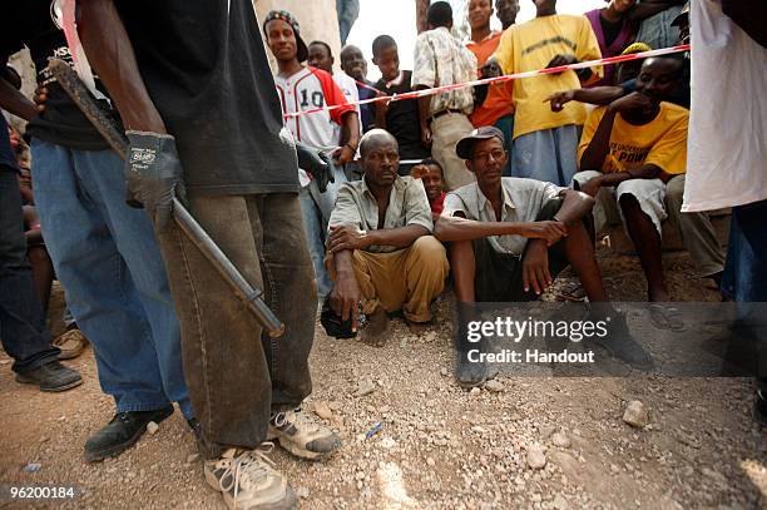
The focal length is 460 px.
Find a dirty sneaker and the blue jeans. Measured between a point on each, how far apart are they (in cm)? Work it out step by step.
Dirty sneaker: pixel (302, 435), depth ≈ 116.1 cm
Blue jeans: pixel (112, 275), depth ≈ 122.0 cm
Gap across the image ≈ 65.8 cm
Depth gap = 122.0 − 116.1 = 5.9 cm
Distance = √(gap across the image² + depth gap²) = √(65.8² + 5.9²) = 66.1 cm
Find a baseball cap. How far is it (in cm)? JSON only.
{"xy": [476, 137], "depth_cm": 178.4}
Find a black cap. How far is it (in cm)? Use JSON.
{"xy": [296, 30], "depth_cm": 213.8}
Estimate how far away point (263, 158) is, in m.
1.030
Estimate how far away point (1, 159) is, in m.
1.530
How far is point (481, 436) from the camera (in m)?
1.245
